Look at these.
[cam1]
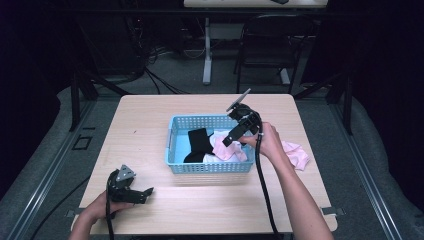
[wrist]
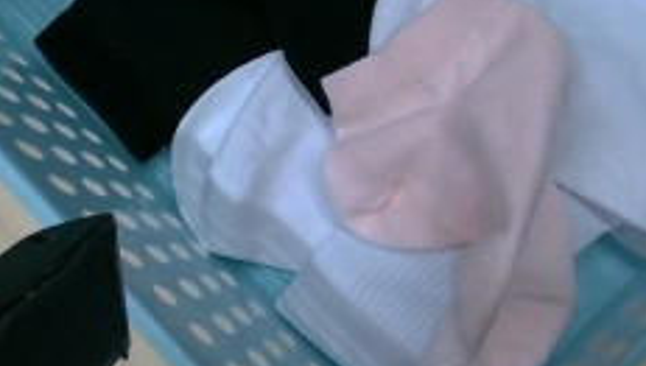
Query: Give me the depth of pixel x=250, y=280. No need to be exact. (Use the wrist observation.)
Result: 0.23 m
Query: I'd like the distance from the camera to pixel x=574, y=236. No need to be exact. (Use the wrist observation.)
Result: 0.20 m
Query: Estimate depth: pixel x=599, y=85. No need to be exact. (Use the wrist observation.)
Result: 0.20 m
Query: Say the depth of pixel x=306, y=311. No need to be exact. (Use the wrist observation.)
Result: 0.22 m
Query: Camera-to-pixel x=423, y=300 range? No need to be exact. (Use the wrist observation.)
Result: 0.22 m
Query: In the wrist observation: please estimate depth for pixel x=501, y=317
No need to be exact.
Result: 0.20 m
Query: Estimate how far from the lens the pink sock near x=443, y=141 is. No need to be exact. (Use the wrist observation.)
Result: 0.20 m
